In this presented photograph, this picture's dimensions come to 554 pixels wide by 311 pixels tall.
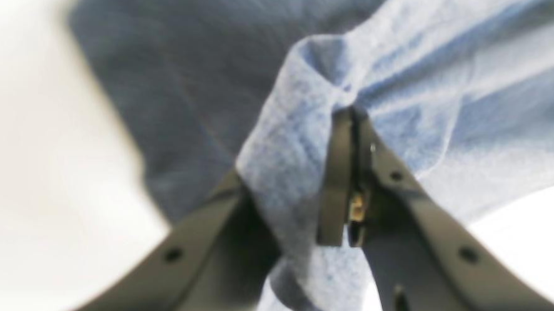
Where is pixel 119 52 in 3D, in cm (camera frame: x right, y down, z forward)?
(-8.1, -5.5, 18.9)

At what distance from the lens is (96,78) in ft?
0.62

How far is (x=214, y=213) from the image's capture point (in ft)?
0.25

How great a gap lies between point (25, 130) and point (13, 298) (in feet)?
0.26

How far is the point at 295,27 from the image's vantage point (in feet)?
0.56

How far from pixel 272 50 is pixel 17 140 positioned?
13.2cm

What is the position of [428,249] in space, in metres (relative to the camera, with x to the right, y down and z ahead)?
(0.028, 0.017, 0.060)

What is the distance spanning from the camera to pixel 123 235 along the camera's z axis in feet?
0.60

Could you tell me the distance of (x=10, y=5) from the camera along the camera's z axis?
18.4 centimetres

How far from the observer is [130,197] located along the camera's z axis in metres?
0.18

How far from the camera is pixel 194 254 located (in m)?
0.07

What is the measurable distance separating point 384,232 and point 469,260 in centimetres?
2.6

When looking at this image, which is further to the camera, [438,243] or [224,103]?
[224,103]

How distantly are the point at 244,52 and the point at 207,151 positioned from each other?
5.5cm

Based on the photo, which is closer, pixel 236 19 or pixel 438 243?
pixel 438 243

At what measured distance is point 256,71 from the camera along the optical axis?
171mm

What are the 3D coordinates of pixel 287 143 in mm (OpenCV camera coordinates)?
(3, -3, 92)

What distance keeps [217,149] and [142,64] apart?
60 millimetres

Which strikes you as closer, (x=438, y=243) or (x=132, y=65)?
(x=438, y=243)

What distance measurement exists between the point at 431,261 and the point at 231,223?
4.1 cm

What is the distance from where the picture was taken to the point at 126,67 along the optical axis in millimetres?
190
